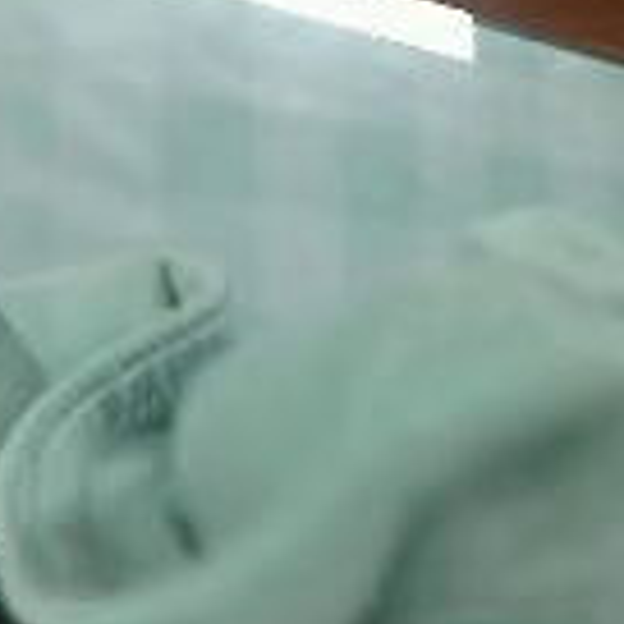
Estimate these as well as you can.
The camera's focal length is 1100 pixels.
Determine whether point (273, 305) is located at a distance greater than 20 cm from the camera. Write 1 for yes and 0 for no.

1

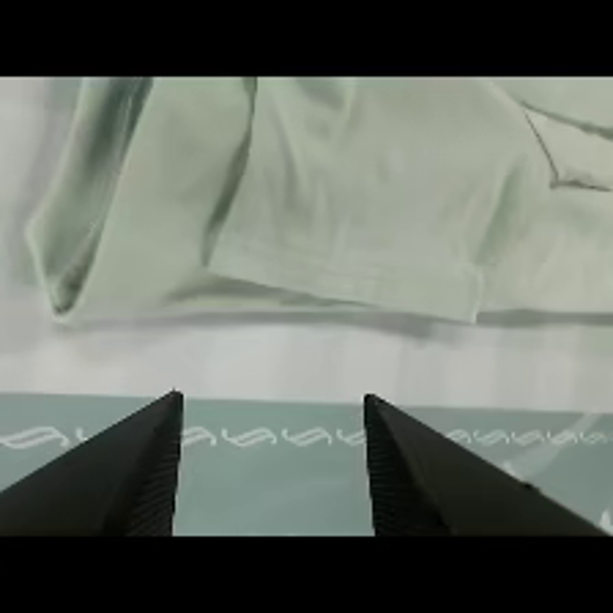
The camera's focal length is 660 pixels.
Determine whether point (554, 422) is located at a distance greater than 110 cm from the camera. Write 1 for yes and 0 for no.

0

